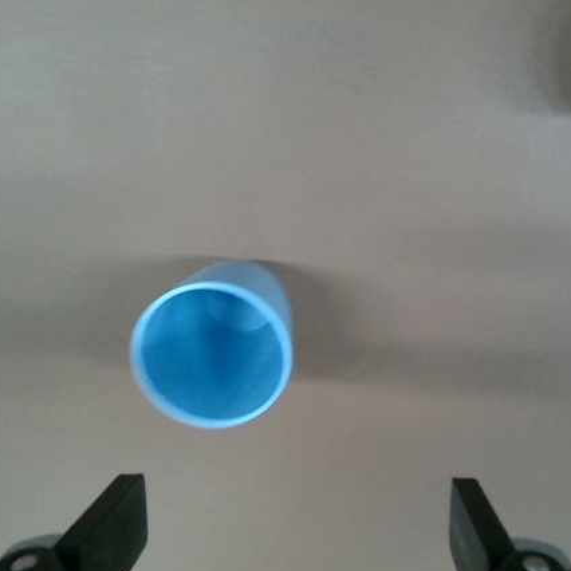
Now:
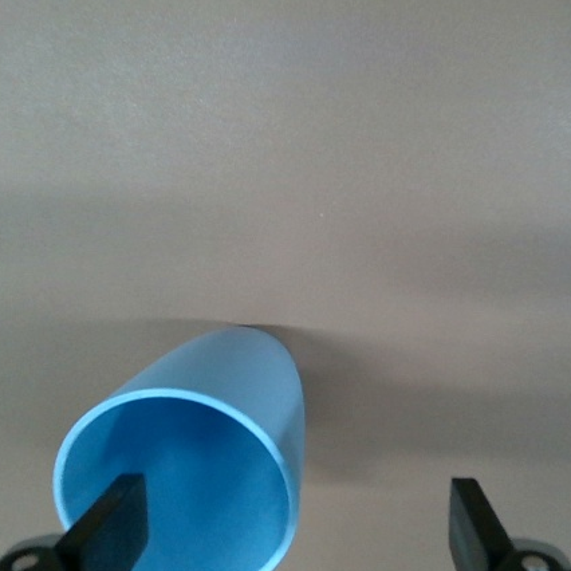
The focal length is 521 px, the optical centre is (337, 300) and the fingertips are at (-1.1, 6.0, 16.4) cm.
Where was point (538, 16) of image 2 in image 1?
[454, 42]
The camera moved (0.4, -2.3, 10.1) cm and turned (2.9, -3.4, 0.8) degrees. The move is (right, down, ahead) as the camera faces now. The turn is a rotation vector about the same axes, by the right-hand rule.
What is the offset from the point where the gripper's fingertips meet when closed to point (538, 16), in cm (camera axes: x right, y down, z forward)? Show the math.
Same point in image 1: (454, 42)
Lens distortion: small
Without the rotation = (454, 42) rotated by (-2.9, 3.4, -0.8) degrees = (480, 69)
Parallax in x = 480 - 538 = -58 px
Pixels from centre = 480 - 337 = 143 px
Depth = (focal length · move right - pixels from centre · move ahead) / parallax = (521 · 0.4 - 143 · 10.1) / (-58) = (208.4 - 1444.3) / (-58) = -1235.9 / (-58) = 21.3 cm
Right of the camera ≈ 8.3 cm
Down from the camera ≈ -11.8 cm
From the fingertips = (right, down, depth) - fingertips = (8.3, -11.8, 21.3) - (-1.1, 6.0, 16.4) = (9.4, -17.8, 4.9) cm
Between the fingers? no
